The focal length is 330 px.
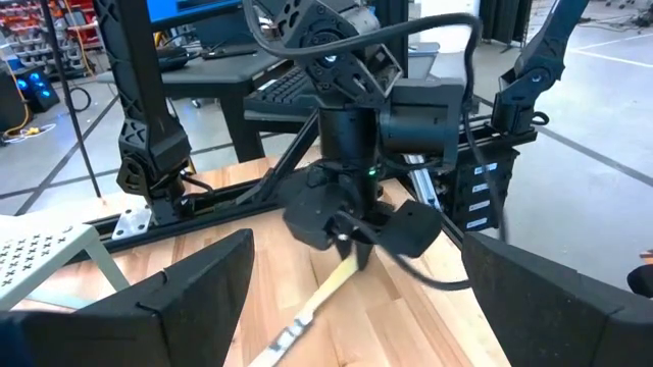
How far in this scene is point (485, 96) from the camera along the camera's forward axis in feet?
9.491

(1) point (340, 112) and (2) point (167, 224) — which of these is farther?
(2) point (167, 224)

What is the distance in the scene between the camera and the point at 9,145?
3.085 meters

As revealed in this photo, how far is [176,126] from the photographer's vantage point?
1.471ft

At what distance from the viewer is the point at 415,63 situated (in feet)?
2.842

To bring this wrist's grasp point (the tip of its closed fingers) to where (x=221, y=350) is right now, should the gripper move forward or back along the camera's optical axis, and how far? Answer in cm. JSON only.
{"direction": "back", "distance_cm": 2.6}

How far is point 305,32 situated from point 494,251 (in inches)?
8.79

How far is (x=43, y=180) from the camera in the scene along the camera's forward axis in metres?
2.445

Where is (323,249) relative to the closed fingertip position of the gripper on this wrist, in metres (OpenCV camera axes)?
(-0.015, 0.038, 0.193)

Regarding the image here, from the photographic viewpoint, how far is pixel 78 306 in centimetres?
39.8

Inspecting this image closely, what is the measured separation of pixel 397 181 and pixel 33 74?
15.244ft

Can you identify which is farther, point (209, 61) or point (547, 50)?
point (209, 61)

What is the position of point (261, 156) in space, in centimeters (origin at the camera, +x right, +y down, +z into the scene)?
(-16.1, -7.1, 78.6)

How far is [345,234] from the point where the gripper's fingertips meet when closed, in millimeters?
207

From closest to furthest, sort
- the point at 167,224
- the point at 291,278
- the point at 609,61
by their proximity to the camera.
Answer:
the point at 291,278 < the point at 167,224 < the point at 609,61

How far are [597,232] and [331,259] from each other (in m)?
1.625

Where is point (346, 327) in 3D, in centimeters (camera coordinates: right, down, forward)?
(1.7, 14.5, 33.8)

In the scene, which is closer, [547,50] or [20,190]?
[547,50]

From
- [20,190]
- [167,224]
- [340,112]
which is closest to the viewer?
[340,112]

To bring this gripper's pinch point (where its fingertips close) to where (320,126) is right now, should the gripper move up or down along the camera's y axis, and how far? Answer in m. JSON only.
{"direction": "up", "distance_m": 0.074}

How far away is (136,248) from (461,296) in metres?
0.443

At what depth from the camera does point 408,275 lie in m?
0.383

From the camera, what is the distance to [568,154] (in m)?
2.023

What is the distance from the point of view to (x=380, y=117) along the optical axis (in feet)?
0.936

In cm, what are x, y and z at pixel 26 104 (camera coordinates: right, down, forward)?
(-328.4, -88.7, 353.6)

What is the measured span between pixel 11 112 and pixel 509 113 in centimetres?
446.4

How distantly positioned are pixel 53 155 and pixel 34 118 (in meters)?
1.285
